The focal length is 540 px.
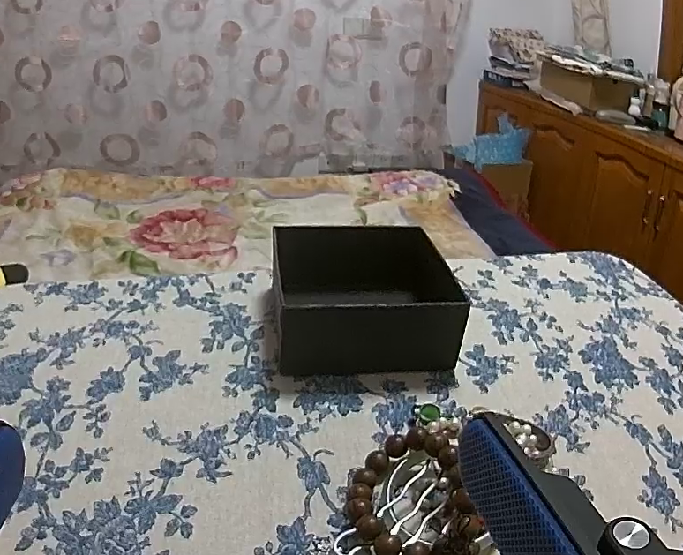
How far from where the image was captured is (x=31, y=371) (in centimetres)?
33.8

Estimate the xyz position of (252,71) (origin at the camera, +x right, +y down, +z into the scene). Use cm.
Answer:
(-33.7, -82.9, 206.1)

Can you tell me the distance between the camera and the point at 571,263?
1.835 ft

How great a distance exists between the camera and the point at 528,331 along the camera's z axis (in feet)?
1.434

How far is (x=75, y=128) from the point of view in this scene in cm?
194.6

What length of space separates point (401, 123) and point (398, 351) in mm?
2081

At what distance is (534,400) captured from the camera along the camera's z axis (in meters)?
0.359

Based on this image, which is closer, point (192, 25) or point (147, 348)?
point (147, 348)

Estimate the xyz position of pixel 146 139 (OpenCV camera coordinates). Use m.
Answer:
(-0.779, -0.565, 2.060)

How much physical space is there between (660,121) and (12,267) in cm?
202.5

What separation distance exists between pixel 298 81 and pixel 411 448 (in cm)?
205.9

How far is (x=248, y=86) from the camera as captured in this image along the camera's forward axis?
6.834ft

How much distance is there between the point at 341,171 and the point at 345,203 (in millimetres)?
937

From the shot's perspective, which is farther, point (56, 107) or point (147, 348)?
point (56, 107)

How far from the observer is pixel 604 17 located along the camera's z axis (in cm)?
192.7

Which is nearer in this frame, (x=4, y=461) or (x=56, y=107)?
(x=4, y=461)

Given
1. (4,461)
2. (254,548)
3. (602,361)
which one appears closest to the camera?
(4,461)

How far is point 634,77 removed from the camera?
1704 millimetres

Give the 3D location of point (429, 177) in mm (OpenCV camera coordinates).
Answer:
(275, -302, 1644)

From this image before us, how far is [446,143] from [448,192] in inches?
37.17

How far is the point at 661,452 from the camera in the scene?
314mm

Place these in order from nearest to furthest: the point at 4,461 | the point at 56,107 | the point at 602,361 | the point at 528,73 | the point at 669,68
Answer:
the point at 4,461 < the point at 602,361 < the point at 669,68 < the point at 56,107 < the point at 528,73

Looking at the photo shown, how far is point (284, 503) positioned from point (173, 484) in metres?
0.062
